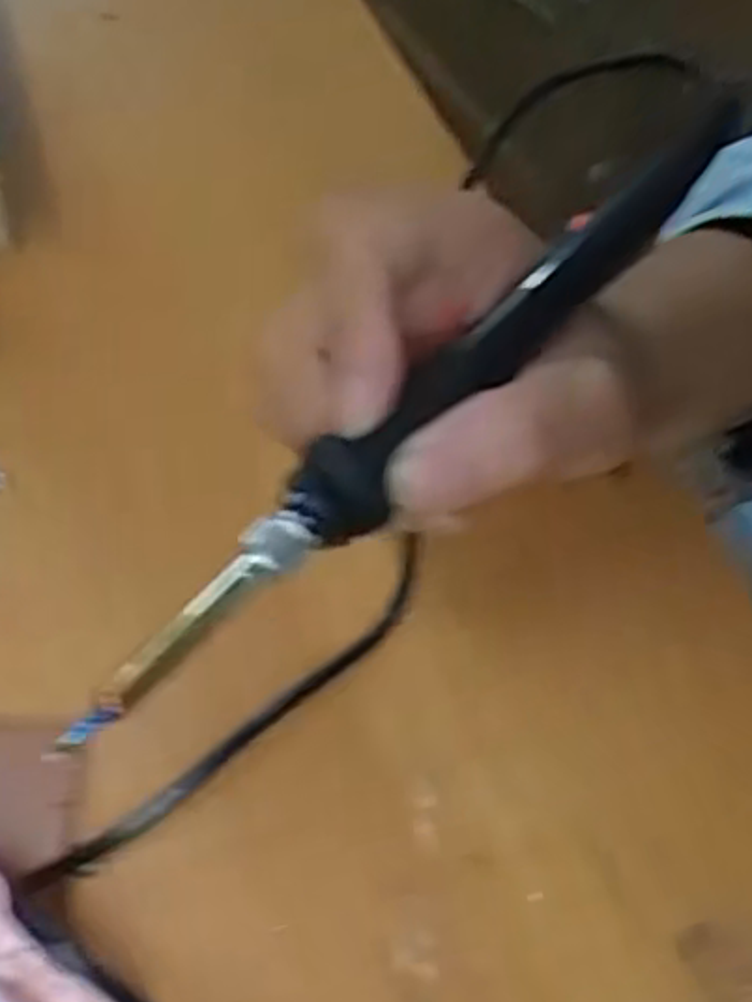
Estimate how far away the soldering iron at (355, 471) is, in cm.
24.5
